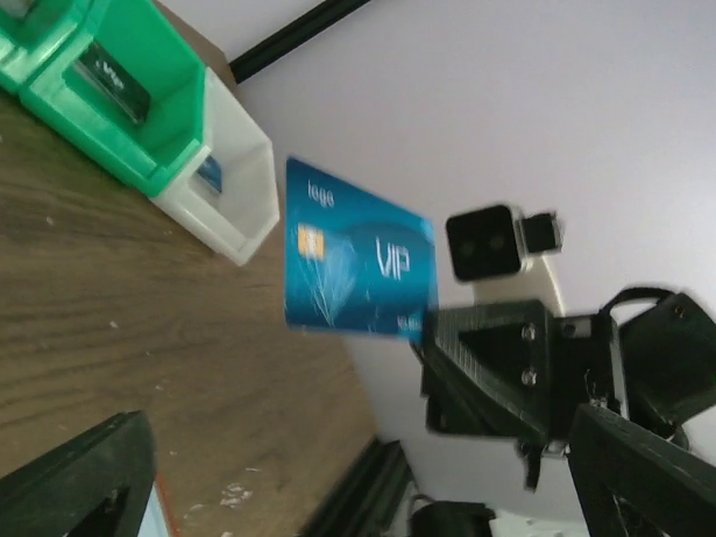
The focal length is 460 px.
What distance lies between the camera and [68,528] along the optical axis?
0.069 m

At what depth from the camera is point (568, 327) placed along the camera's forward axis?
228mm

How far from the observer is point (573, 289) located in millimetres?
697

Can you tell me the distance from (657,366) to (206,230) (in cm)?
38.2

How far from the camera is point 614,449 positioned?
78 millimetres

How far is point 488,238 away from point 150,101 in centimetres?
41.3

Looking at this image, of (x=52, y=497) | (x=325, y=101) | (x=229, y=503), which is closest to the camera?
(x=52, y=497)

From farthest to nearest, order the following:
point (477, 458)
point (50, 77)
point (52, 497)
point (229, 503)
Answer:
point (477, 458), point (229, 503), point (50, 77), point (52, 497)

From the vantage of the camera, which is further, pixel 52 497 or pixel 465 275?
pixel 465 275

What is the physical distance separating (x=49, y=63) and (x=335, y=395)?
19.02 inches

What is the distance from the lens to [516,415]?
0.629 feet

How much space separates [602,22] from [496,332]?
69.9 centimetres

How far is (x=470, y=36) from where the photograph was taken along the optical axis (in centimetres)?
75.3

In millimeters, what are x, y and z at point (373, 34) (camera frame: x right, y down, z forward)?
(27, -413, 802)

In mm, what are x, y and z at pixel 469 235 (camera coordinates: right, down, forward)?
(65, -19, 264)

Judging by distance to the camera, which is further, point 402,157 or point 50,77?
point 402,157

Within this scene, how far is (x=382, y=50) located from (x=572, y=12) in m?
0.306

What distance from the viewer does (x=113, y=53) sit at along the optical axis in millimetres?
459

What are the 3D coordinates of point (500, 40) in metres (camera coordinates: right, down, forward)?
(0.231, -0.372, 0.738)

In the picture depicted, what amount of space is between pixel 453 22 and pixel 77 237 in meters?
0.683

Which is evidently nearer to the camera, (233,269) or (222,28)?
(233,269)

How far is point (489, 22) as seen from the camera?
744 mm

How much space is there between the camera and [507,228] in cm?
25.3
